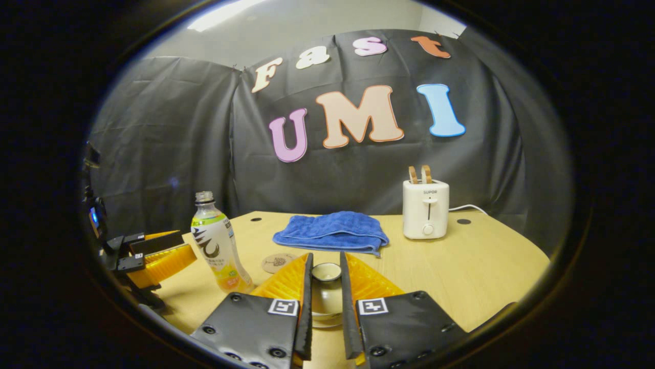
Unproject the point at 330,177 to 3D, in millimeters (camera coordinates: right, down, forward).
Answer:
(8, -64, 830)

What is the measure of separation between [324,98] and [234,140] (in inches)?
30.98

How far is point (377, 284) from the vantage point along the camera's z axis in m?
0.087

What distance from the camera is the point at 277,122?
3.003ft

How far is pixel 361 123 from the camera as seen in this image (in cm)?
72.1

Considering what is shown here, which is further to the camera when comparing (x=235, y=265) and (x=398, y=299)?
(x=235, y=265)

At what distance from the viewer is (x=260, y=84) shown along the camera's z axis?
95.5cm

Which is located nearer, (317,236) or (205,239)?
(205,239)

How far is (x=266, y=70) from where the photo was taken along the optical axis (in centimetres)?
91.6

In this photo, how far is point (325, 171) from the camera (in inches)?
32.94

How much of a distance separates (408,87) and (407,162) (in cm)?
43.2

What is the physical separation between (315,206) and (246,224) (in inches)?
15.00

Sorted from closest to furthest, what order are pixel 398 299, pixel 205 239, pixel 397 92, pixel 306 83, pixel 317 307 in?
pixel 398 299, pixel 317 307, pixel 205 239, pixel 397 92, pixel 306 83

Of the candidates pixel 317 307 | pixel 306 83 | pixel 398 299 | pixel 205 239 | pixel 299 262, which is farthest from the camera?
pixel 306 83

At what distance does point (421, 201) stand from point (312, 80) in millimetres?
932

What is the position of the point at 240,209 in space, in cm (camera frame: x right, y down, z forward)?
(-69.4, 18.7, 114.4)

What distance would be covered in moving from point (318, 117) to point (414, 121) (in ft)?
1.614

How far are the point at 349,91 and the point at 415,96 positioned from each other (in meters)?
0.339

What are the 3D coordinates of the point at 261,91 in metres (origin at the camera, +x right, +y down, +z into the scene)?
(-0.508, -0.818, 0.955)

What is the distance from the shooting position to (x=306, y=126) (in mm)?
839

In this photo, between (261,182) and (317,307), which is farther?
(261,182)

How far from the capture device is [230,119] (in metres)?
1.049

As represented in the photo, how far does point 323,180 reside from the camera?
2.782 feet
